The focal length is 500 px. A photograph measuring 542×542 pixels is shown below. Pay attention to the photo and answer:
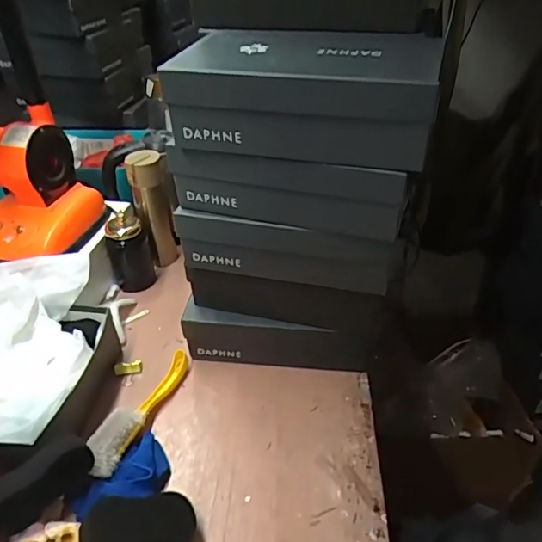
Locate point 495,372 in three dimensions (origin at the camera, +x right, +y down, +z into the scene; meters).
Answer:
(0.496, 0.223, 1.103)

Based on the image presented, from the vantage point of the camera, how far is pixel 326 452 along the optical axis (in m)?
0.694

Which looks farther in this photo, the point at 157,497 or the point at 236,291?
the point at 236,291

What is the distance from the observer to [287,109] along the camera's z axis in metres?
0.522

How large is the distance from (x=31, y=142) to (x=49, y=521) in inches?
22.75

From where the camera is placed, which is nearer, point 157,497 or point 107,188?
point 157,497

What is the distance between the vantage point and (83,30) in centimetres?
108.2

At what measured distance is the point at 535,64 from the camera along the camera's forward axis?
94.3 centimetres

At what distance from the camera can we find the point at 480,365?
1.138 metres

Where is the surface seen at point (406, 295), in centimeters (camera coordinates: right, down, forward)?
(31.6, 5.7, 116.6)

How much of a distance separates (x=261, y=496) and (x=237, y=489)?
0.035 m

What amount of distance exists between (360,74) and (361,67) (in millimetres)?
27

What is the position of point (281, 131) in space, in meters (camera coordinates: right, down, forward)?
(0.012, -0.154, 0.551)

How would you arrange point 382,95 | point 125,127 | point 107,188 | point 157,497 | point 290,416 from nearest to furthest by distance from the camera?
point 382,95 < point 157,497 < point 290,416 < point 107,188 < point 125,127

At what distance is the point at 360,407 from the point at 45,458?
0.429 meters

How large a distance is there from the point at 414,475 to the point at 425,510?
0.122 metres

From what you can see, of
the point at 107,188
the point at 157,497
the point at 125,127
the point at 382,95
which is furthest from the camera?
the point at 125,127

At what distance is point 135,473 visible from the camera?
0.654 metres

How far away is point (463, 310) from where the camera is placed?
3.929ft

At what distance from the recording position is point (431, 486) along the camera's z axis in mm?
1119

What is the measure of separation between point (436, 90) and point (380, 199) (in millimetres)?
136

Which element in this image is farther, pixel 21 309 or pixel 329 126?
pixel 21 309

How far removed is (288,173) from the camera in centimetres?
58.0
